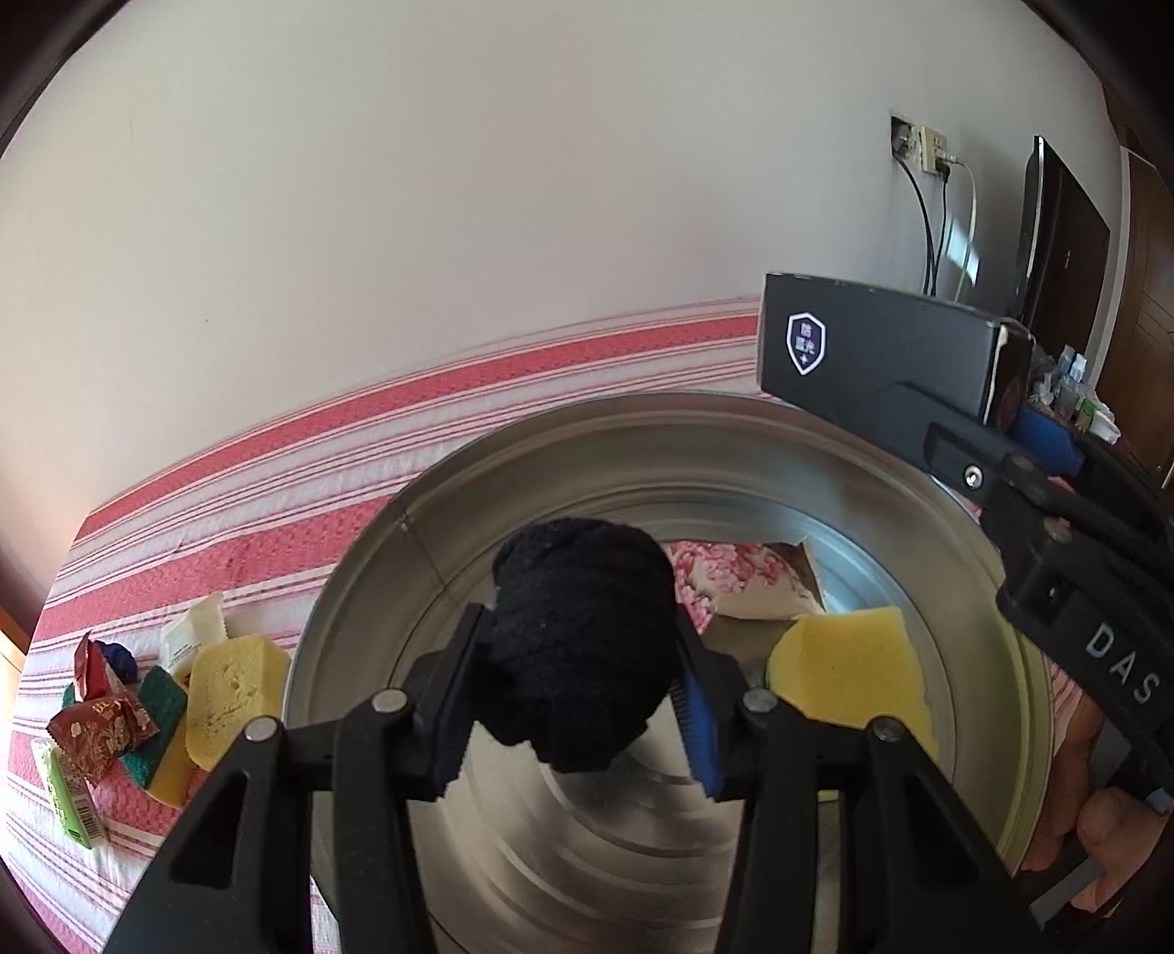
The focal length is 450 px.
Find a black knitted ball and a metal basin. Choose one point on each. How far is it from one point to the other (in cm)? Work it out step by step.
Black knitted ball: at (577, 667), depth ≈ 8.8 cm
Metal basin: at (532, 859), depth ≈ 12.5 cm
Offset in the image plane ≈ 9.9 cm
Depth offset = 12.5 − 8.8 = 3.7 cm
Total distance = √(offset in the image plane² + depth offset²) = √(9.9² + 3.7²) = 10.6 cm
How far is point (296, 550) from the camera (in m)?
0.256
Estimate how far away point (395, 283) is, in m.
0.369
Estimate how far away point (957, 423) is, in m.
0.084
